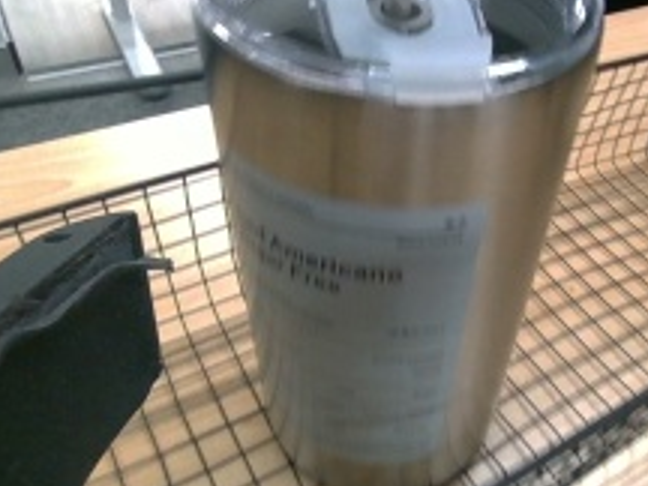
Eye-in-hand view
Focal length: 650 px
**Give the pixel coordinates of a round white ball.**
no round white ball visible

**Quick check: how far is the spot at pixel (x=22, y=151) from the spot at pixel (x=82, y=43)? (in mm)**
~1438 mm

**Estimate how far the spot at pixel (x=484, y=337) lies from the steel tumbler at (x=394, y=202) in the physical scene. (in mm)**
~58 mm

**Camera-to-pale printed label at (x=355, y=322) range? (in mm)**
~156 mm

